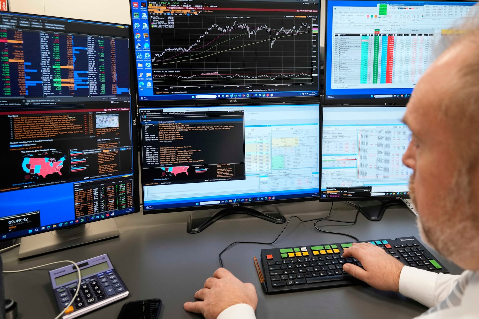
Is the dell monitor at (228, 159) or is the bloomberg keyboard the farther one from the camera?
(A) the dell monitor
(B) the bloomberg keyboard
(A) the dell monitor
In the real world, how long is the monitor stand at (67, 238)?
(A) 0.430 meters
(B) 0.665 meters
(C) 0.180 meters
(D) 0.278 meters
(D) 0.278 meters
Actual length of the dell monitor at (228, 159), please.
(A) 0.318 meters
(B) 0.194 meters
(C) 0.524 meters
(C) 0.524 meters
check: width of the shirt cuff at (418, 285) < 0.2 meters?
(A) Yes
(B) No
(A) Yes
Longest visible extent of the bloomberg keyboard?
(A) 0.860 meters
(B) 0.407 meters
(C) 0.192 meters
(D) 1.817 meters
(B) 0.407 meters
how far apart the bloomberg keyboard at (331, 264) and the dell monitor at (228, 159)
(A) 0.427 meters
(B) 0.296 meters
(A) 0.427 meters
